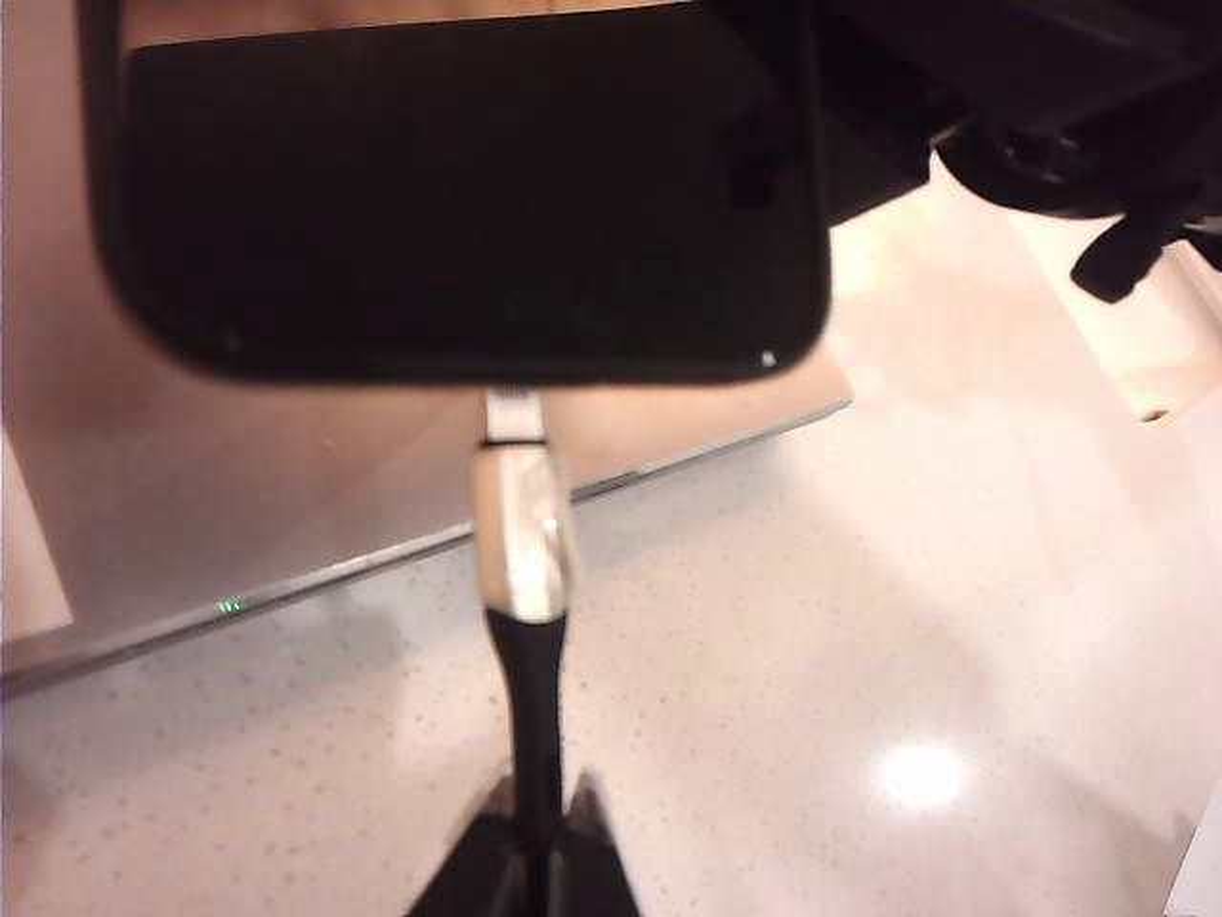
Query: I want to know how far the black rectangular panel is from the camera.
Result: 9.0 cm
